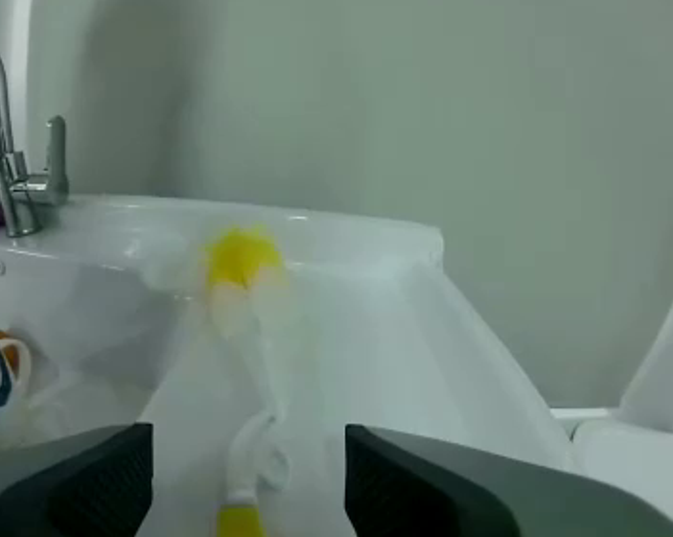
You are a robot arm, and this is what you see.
Question: What is the true 3D distance from the spot at pixel (87, 378) to the spot at pixel (263, 139)?
Answer: 39.2 cm

Question: Estimate the camera's range to the spot at pixel (497, 150).
Answer: 41.4 cm

Question: Is the spot at pixel (447, 87) at a shallower depth than the spot at pixel (163, 248)?
Answer: no

Question: I'm trying to tell which is farther from the camera, the spot at pixel (123, 240) or the spot at pixel (263, 139).
Answer: the spot at pixel (263, 139)

Question: Could you estimate how far the spot at pixel (87, 378) is from the camera?
Answer: 22.5 cm

Question: Work out how far the spot at pixel (165, 300) is from the camera's viewpoint.
Answer: 22.6 cm

Question: How far off is the spot at pixel (123, 240) from the spot at pixel (447, 87)?
Answer: 47.5 cm

